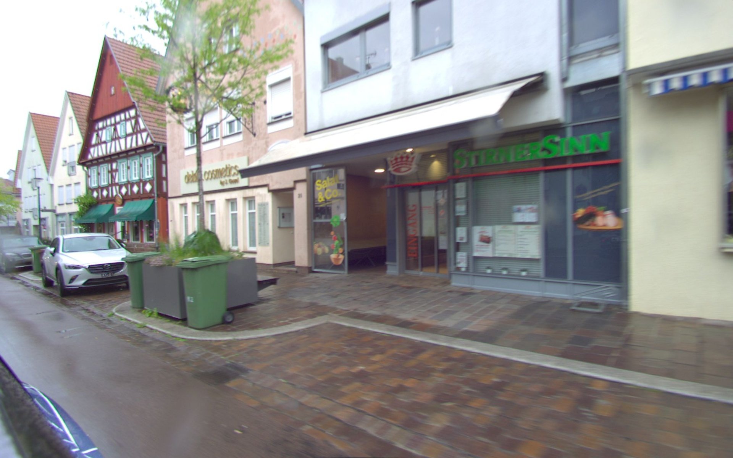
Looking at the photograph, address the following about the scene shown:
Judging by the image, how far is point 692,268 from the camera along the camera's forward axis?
5.25m

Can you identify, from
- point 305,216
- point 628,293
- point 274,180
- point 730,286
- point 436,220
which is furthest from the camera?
point 274,180

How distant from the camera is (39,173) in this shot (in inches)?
1415

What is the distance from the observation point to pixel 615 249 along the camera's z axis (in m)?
6.10

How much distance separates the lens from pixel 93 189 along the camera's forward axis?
81.5ft

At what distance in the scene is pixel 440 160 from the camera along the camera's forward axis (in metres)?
9.15

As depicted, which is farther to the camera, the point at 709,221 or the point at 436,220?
the point at 436,220

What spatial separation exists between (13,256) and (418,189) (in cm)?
1788

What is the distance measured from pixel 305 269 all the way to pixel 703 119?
30.0 ft

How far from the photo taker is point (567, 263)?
6622 millimetres

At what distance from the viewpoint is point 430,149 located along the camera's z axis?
896 centimetres

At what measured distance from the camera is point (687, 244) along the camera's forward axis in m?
5.25

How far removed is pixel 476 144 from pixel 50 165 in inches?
1619

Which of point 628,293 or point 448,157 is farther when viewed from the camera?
point 448,157

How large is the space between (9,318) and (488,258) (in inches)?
364

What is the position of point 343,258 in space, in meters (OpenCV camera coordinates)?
(-0.48, 0.83, 10.61)

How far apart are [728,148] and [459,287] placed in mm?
4476

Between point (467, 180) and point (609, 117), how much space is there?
8.58 feet

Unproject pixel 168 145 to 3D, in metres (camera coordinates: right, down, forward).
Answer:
(-10.23, -4.22, 20.22)

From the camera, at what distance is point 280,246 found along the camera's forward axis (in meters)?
12.5

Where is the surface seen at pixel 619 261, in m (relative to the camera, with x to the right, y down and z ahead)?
(4.15, 0.53, 6.11)

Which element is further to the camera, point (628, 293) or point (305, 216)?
point (305, 216)

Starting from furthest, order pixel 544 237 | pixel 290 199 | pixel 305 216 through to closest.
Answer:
pixel 290 199
pixel 305 216
pixel 544 237
